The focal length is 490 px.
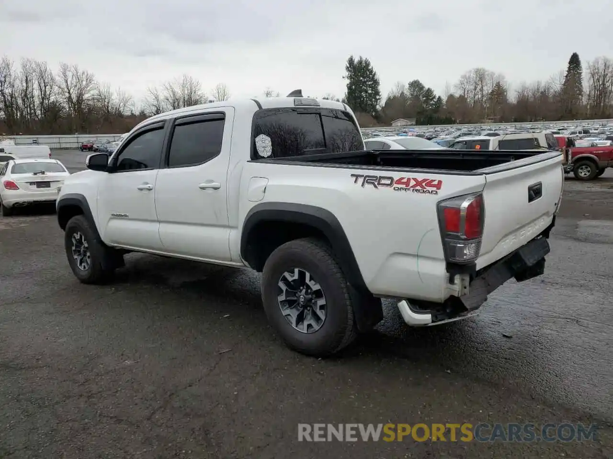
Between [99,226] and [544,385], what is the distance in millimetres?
4828

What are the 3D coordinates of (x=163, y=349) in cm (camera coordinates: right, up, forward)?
(-123, -103, 421)

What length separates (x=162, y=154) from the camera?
502cm

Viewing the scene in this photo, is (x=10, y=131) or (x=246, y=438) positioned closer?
(x=246, y=438)

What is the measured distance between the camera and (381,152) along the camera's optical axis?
5.46 m

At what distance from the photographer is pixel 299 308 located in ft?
12.9

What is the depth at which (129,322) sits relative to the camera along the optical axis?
4.87 m

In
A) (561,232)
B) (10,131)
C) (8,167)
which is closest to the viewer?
(561,232)

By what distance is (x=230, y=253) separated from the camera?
4.39 m

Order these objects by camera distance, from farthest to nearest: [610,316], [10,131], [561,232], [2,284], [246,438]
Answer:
[10,131]
[561,232]
[2,284]
[610,316]
[246,438]

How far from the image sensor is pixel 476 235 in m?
3.04

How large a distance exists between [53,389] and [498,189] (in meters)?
3.43

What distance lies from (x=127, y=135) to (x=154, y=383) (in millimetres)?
3038

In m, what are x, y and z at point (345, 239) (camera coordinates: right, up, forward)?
(0.28, -0.07, 3.48)

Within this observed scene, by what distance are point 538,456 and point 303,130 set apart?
3.35 meters

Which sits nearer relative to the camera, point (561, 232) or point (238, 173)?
point (238, 173)

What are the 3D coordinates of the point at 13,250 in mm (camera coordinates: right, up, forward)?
(-5108, -372, 8547)

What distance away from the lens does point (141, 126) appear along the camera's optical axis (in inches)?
211

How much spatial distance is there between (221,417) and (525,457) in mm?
1814

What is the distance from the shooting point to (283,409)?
10.6 ft

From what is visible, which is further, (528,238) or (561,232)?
(561,232)

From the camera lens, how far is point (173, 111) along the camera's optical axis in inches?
201

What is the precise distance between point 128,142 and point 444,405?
425 centimetres
